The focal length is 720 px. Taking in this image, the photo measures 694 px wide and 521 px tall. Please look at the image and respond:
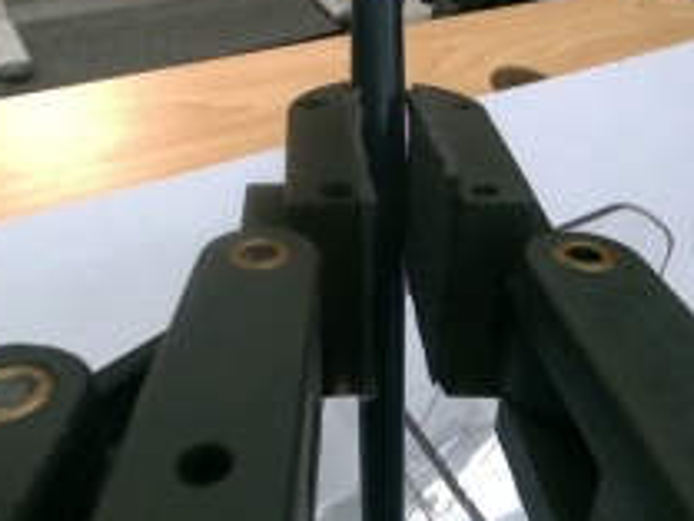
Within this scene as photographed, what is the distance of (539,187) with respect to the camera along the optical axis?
13.56 inches

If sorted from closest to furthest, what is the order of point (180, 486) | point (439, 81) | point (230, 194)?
point (180, 486) → point (230, 194) → point (439, 81)

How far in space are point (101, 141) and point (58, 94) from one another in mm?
44

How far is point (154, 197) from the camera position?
0.954 feet

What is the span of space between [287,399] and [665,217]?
0.329m

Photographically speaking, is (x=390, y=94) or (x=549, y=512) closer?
(x=549, y=512)

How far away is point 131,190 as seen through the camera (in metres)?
0.291

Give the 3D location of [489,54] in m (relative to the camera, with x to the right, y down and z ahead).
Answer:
(0.092, -0.134, 0.460)

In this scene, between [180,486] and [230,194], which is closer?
[180,486]

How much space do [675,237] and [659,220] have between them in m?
0.012

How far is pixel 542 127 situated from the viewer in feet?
1.250

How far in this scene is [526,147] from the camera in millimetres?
365

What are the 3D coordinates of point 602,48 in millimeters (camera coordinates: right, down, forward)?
(179, -149, 496)

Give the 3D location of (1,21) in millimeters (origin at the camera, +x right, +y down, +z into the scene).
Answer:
(-690, -478, 1400)

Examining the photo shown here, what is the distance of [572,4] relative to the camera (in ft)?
1.761

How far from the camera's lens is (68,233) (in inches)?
10.56

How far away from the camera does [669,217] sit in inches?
13.67

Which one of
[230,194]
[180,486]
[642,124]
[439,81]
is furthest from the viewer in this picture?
[439,81]

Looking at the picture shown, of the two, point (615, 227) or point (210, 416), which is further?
point (615, 227)

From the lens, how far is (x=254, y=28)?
1.661m

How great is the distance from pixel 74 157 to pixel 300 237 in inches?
10.85

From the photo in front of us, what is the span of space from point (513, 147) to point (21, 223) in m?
0.231

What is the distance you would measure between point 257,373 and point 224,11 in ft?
5.773
